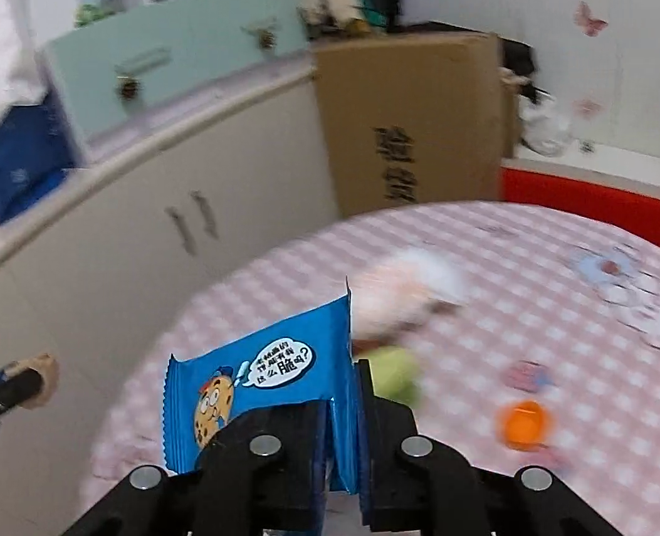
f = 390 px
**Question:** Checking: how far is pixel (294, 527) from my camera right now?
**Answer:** roughly 2.5 inches

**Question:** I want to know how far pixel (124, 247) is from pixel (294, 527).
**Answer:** roughly 29.3 inches

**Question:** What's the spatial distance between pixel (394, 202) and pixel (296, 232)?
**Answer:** roughly 11.7 inches

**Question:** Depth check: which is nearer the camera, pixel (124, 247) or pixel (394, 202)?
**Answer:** pixel (124, 247)

